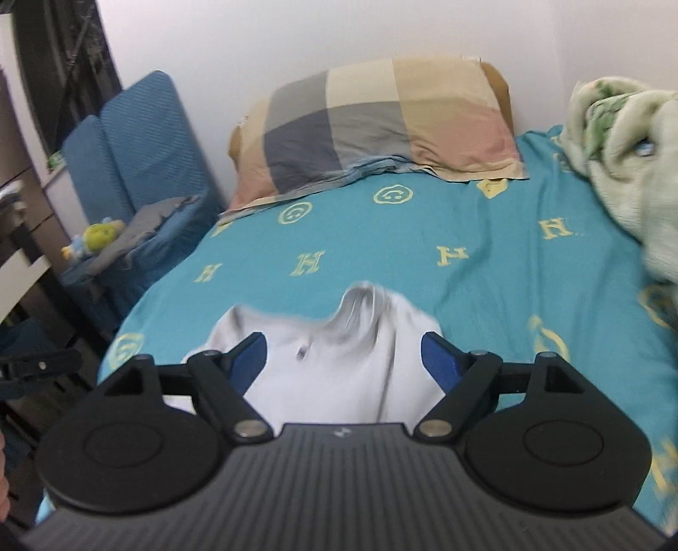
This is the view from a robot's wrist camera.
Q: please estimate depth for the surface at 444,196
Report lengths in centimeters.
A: 54.0 cm from the camera.
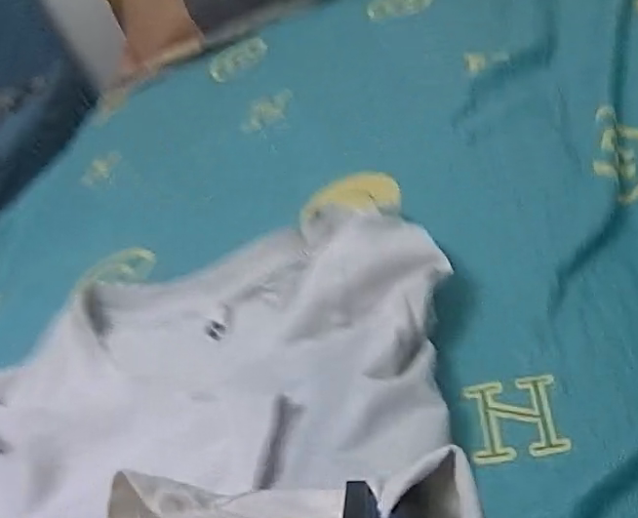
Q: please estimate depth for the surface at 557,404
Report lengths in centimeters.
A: 30.3 cm from the camera.
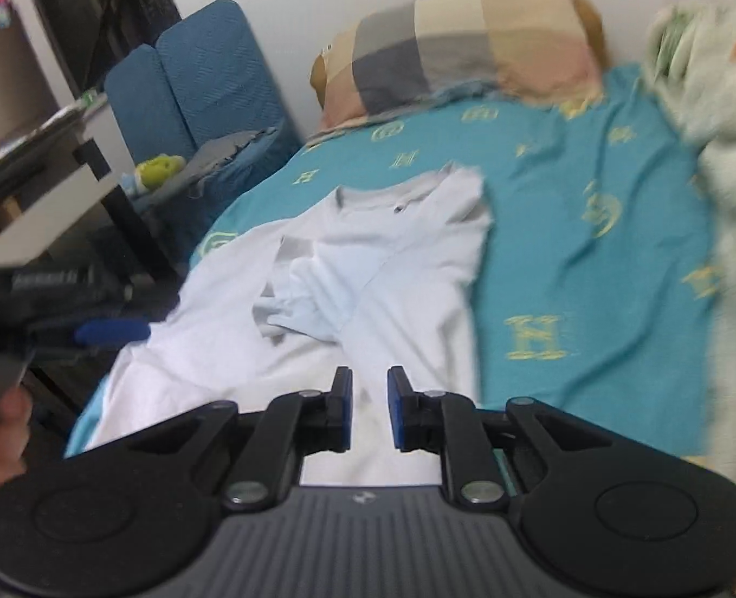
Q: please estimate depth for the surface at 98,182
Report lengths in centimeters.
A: 71.4 cm from the camera.
